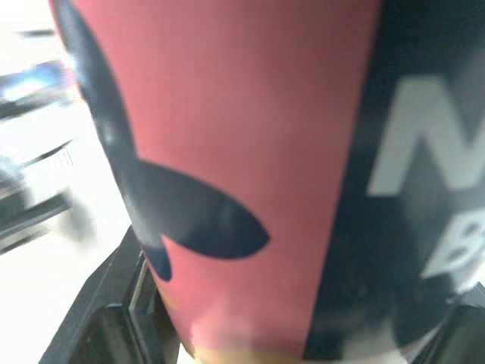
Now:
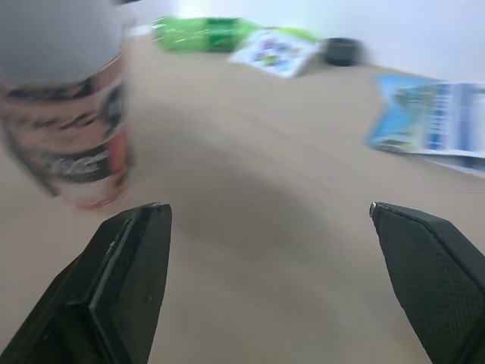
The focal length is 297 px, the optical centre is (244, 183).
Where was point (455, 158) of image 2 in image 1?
out of view
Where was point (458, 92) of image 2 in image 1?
out of view
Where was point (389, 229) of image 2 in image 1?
on the gripper
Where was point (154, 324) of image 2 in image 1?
on the gripper
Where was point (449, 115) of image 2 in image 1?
out of view
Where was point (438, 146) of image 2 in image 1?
out of view
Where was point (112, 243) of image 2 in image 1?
on the gripper
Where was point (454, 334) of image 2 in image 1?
on the gripper
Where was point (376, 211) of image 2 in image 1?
on the gripper
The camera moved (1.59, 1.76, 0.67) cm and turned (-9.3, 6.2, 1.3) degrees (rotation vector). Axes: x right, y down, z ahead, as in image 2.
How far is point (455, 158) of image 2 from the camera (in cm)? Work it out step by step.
Match in image 1: out of view, so can't triangulate
Depth ≈ 26.9 cm
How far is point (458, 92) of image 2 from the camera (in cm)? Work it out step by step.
Match in image 1: out of view, so can't triangulate
Depth ≈ 35.4 cm
